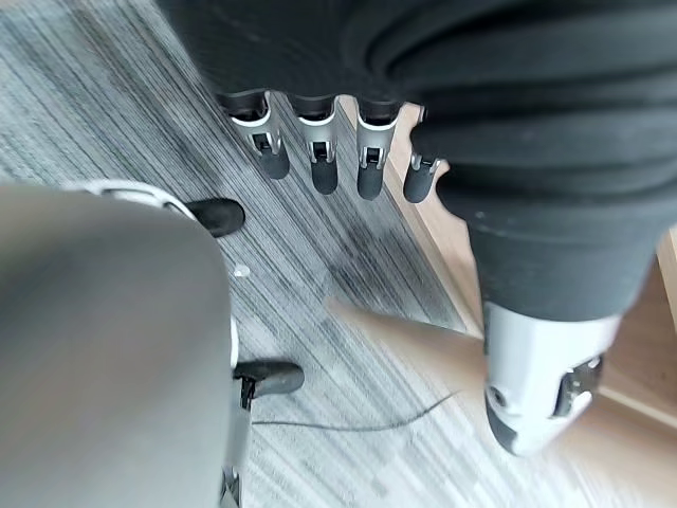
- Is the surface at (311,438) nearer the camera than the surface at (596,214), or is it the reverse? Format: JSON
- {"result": "surface at (596,214)"}
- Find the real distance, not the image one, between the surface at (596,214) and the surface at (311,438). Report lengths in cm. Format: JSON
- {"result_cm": 72.7}
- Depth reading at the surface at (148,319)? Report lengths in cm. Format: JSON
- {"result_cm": 11.8}
